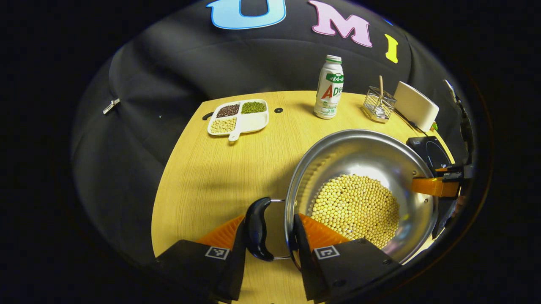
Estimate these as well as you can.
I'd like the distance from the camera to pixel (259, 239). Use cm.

10.4

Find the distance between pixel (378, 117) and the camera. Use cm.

31.4

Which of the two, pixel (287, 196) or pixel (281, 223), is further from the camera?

pixel (281, 223)

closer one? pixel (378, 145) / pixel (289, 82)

pixel (378, 145)

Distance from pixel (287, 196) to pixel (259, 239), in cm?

5.8

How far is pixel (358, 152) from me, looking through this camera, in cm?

21.0

